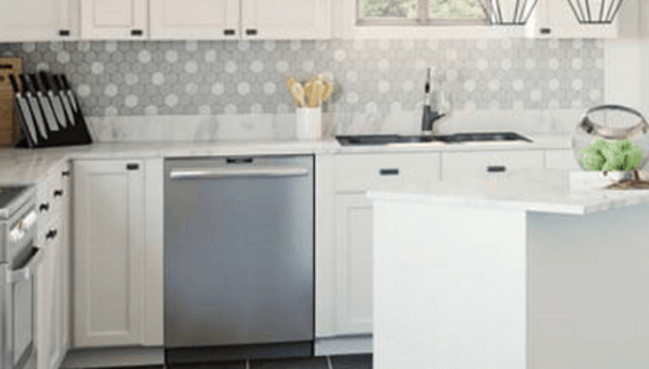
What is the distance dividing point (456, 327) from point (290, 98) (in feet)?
7.49

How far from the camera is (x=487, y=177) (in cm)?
413

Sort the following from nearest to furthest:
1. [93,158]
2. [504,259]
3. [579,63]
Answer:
1. [504,259]
2. [93,158]
3. [579,63]

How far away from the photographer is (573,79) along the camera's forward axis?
587 cm

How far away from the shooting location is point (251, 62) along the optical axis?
5.57m

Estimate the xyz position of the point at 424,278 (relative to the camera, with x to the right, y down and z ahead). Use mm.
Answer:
(340, 323, 3684)

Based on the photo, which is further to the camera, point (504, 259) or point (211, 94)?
point (211, 94)

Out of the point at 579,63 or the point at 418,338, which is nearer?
the point at 418,338

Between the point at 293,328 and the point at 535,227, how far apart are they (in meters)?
1.85

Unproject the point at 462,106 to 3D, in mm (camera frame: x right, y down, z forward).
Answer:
(737, -420, 5783)

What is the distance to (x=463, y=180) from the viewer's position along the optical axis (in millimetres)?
4028

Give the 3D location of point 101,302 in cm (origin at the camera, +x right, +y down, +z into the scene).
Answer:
(-103, 54, 491)

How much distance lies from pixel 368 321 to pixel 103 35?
187cm

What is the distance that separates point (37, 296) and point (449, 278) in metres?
1.53

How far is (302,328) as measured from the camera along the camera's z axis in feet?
16.6

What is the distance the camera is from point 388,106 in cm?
571

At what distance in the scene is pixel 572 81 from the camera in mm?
5872

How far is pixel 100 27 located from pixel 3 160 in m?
0.87

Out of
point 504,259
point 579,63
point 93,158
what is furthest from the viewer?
point 579,63

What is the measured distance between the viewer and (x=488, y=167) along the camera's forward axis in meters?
5.21

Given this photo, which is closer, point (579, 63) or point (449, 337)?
point (449, 337)

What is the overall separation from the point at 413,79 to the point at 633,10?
123 cm

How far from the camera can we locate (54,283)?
14.8ft
